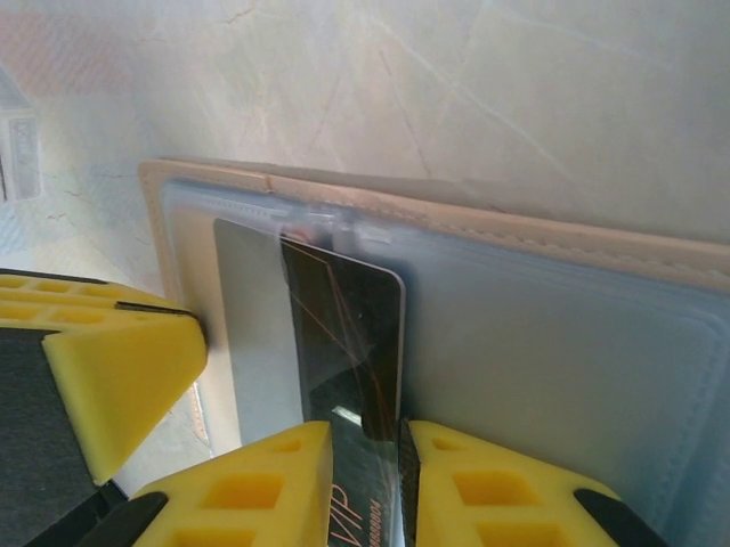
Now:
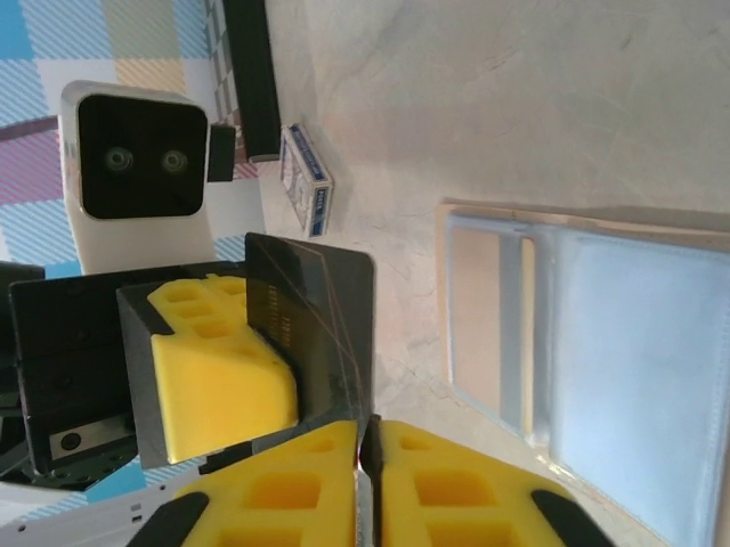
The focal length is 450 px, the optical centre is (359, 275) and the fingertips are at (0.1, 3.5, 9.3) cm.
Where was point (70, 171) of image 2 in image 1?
out of view
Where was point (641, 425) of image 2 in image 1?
out of view
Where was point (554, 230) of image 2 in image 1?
[343, 218]
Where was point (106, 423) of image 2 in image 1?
out of view
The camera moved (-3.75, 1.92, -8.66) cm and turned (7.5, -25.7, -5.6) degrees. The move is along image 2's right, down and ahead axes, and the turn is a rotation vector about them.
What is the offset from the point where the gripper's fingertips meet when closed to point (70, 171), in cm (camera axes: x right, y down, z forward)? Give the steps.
Same point in image 1: out of view, so can't triangulate
Estimated depth ~ 14.5 cm
Right of the camera ~ -9.5 cm
Down from the camera ~ -3.4 cm
Offset = (right, down, depth) - fingertips = (-9.5, -3.4, 14.5) - (0.1, 3.5, 9.3) = (-9.6, -6.9, 5.2) cm
Would closing now pinch that exact spot? no
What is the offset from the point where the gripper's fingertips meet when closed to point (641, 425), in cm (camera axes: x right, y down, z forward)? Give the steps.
Same point in image 1: out of view, so can't triangulate
Estimated depth ~ 14.3 cm
Right of the camera ~ 9.1 cm
Down from the camera ~ 4.9 cm
Offset = (right, down, depth) - fingertips = (9.1, 4.9, 14.3) - (0.1, 3.5, 9.3) = (9.0, 1.4, 5.0) cm
Would closing now pinch that exact spot? no
